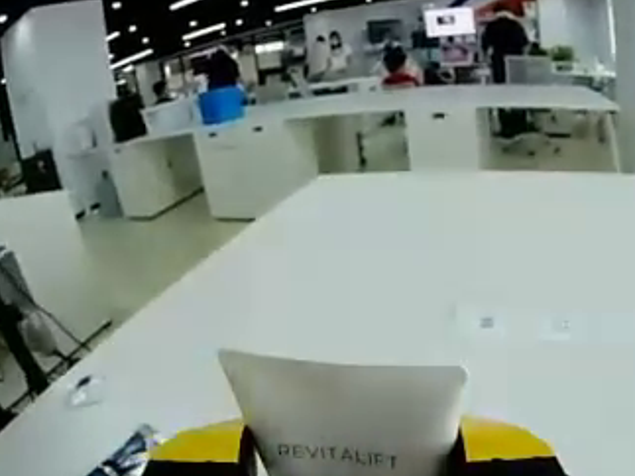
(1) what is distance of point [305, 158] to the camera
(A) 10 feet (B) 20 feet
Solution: (A)
